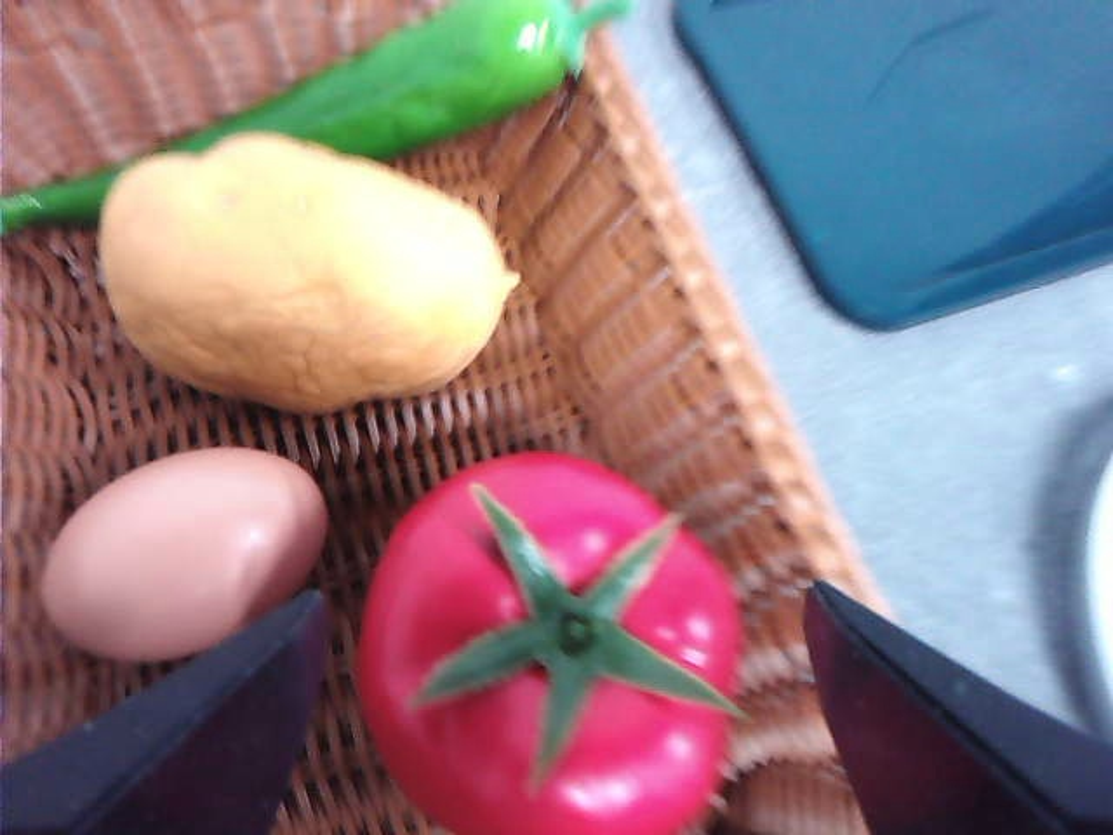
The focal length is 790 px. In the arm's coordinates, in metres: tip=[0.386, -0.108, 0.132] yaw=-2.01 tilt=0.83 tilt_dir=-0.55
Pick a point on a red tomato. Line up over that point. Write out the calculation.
Red tomato: at (552, 644)
Where the gripper would land: (562, 635)
Gap right in the picture ≈ -0.002 m
Gap up in the picture ≈ -0.001 m
Picture right, in the arm's axes = (cos(yaw), sin(yaw)) = (cos(-2.01), sin(-2.01)) = (-0.425, -0.905)
Picture up, in the arm's axes = (-sin(yaw), cos(yaw)) = (0.905, -0.425)
Move = gap right × picture right + gap up × picture up = -0.002 × (-0.425, -0.905) + (-0.001) × (0.905, -0.425) = (0.000, 0.002) m
New position = tip + move = (0.386, -0.108) + (0.000, 0.002) = (0.386, -0.106) m
Length of the move = √(0.000² + 0.002²) = 0.002 m
Lined up already (within 0.02 m)? 0.002 < 0.02, so yes
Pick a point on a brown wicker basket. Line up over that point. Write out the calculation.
Brown wicker basket: at (668, 331)
Where the gripper would land: (562, 635)
Gap right in the picture ≈ 0.030 m
Gap up in the picture ≈ 0.082 m
Picture right, in the arm's axes = (cos(yaw), sin(yaw)) = (cos(-2.01), sin(-2.01)) = (-0.425, -0.905)
Picture up, in the arm's axes = (-sin(yaw), cos(yaw)) = (0.905, -0.425)
Move = gap right × picture right + gap up × picture up = 0.030 × (-0.425, -0.905) + 0.082 × (0.905, -0.425) = (0.061, -0.062) m
New position = tip + move = (0.386, -0.108) + (0.061, -0.062) = (0.447, -0.170) m
Length of the move = √(0.061² + (-0.062)²) = 0.087 m
Lined up already (within 0.02 m)? 0.087 ≥ 0.02, so no
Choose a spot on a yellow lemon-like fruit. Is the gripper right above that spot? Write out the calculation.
Yellow lemon-like fruit: at (294, 270)
Where the gripper would land: (562, 635)
Gap right in the picture ≈ -0.059 m
Gap up in the picture ≈ 0.082 m
Picture right, in the arm's axes = (cos(yaw), sin(yaw)) = (cos(-2.01), sin(-2.01)) = (-0.425, -0.905)
Picture up, in the arm's axes = (-sin(yaw), cos(yaw)) = (0.905, -0.425)
Move = gap right × picture right + gap up × picture up = -0.059 × (-0.425, -0.905) + 0.082 × (0.905, -0.425) = (0.099, 0.019) m
New position = tip + move = (0.386, -0.108) + (0.099, 0.019) = (0.485, -0.089) m
Length of the move = √(0.099² + 0.019²) = 0.101 m
Lined up (within 0.02 m)? 0.101 ≥ 0.02, so no
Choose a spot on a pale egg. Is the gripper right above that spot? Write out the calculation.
Pale egg: at (176, 550)
Where the gripper would land: (562, 635)
Gap right in the picture ≈ -0.080 m
Gap up in the picture ≈ 0.023 m
Picture right, in the arm's axes = (cos(yaw), sin(yaw)) = (cos(-2.01), sin(-2.01)) = (-0.425, -0.905)
Picture up, in the arm's axes = (-sin(yaw), cos(yaw)) = (0.905, -0.425)
Move = gap right × picture right + gap up × picture up = -0.080 × (-0.425, -0.905) + 0.023 × (0.905, -0.425) = (0.055, 0.063) m
New position = tip + move = (0.386, -0.108) + (0.055, 0.063) = (0.441, -0.045) m
Length of the move = √(0.055² + 0.063²) = 0.084 m
Lined up (within 0.02 m)? 0.084 ≥ 0.02, so no
